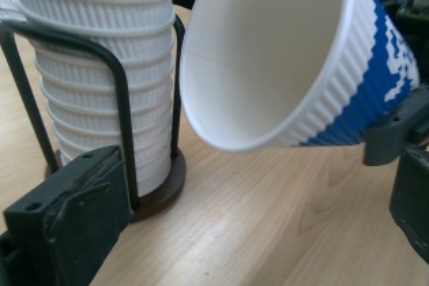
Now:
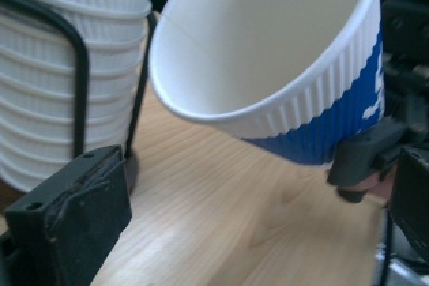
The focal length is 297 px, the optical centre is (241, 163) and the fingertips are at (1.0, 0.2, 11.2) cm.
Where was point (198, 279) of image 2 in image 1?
[250, 267]
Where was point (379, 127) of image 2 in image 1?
[409, 100]
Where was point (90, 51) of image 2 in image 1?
[126, 69]
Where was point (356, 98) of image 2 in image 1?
[374, 85]
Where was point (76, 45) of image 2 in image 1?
[113, 67]
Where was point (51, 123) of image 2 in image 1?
[103, 137]
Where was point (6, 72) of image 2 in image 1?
[62, 99]
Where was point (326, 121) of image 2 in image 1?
[350, 115]
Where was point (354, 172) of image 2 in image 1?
[388, 152]
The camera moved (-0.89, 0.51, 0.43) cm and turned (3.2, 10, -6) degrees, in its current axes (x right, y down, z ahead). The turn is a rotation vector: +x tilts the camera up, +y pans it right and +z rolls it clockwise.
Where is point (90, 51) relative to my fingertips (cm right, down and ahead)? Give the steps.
Match in image 1: (126, 69)
Lens distortion: small, but the parallax is too slight for a reliable depth
Depth ~ 14.1 cm
Right of the camera = (x - centre x) * depth / focal length = (90 - 241) * 14.1 / 297 = -7.2 cm
Down from the camera = (y - centre y) * depth / focal length = (51 - 163) * 14.1 / 297 = -5.3 cm
From the fingertips = (right, down, depth) - fingertips = (-7.2, -5.3, 14.1) - (1.0, 0.2, 11.2) = (-8.2, -5.5, 2.9) cm
Is that point where the fingertips would close? no
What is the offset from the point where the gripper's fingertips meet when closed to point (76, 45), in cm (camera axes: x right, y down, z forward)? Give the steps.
Match in image 1: (113, 67)
Lens distortion: small, but the parallax is too slight for a reliable depth
Depth ~ 12.9 cm
Right of the camera = (x - centre x) * depth / focal length = (76 - 241) * 12.9 / 297 = -7.2 cm
Down from the camera = (y - centre y) * depth / focal length = (45 - 163) * 12.9 / 297 = -5.1 cm
From the fingertips = (right, down, depth) - fingertips = (-7.2, -5.1, 12.9) - (1.0, 0.2, 11.2) = (-8.2, -5.3, 1.7) cm
Is that point where the fingertips would close? no
